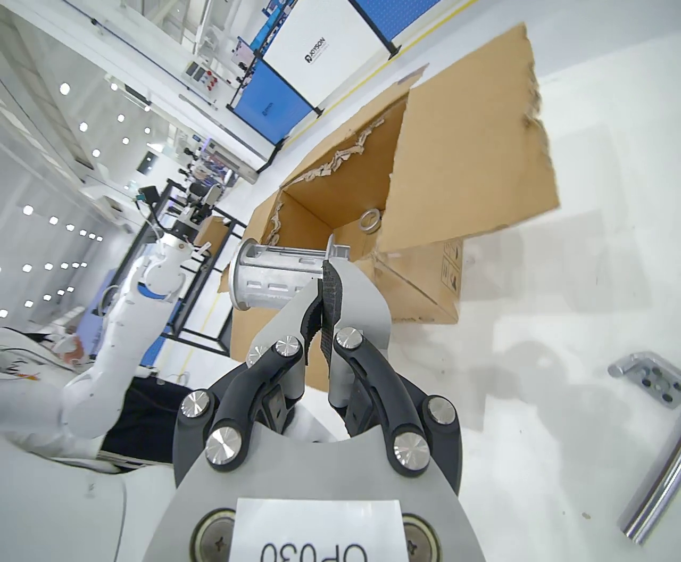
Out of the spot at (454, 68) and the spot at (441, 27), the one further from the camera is the spot at (441, 27).
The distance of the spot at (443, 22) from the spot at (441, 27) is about 6 cm.
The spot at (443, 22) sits 204 cm from the camera.
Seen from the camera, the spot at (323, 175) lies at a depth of 45 cm.
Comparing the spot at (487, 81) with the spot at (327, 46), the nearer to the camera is the spot at (487, 81).
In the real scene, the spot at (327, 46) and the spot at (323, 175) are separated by 338 cm, point to point.
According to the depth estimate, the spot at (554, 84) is 101 cm from the camera.
